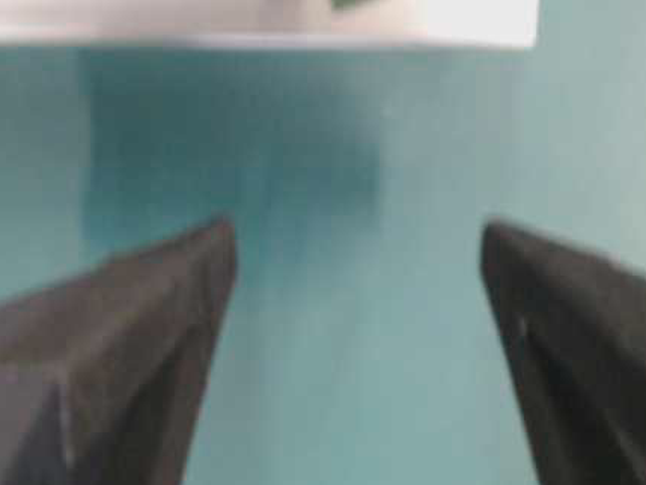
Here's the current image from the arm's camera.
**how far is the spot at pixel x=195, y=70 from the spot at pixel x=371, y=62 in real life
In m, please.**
0.031

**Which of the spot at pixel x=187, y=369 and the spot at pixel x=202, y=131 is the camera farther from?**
spot at pixel x=202, y=131

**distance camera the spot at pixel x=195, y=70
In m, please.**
0.168

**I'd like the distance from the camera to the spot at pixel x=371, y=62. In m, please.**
0.171

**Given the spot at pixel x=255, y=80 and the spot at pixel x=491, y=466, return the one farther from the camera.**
spot at pixel x=491, y=466

